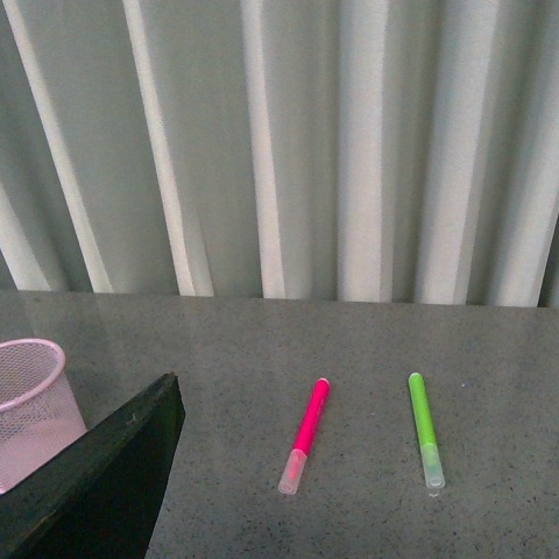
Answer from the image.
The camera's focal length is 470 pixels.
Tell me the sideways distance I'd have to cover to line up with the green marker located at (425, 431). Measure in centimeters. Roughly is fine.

8 centimeters to the right

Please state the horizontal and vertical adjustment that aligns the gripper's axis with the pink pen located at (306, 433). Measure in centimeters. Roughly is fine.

3 centimeters to the left, 26 centimeters down

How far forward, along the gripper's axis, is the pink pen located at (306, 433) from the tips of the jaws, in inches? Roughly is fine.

around 9 inches

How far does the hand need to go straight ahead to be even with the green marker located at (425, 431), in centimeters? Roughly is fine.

around 23 centimeters

